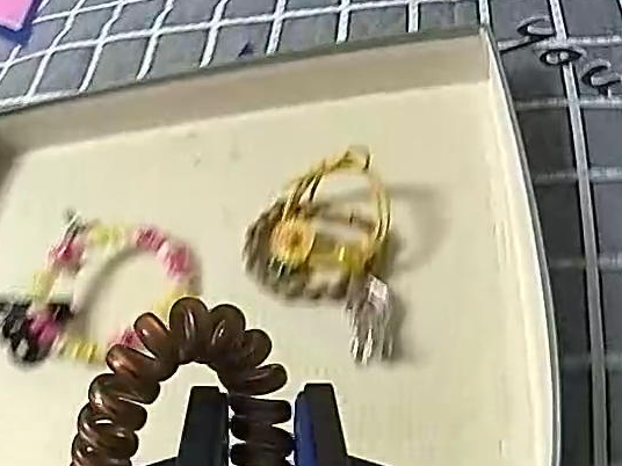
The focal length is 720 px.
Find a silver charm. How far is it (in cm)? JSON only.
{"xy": [374, 310], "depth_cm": 27.1}
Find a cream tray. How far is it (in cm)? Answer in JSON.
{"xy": [193, 153], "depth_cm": 35.4}
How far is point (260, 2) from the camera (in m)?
0.41
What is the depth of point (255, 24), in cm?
40.3
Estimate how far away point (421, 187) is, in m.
0.30
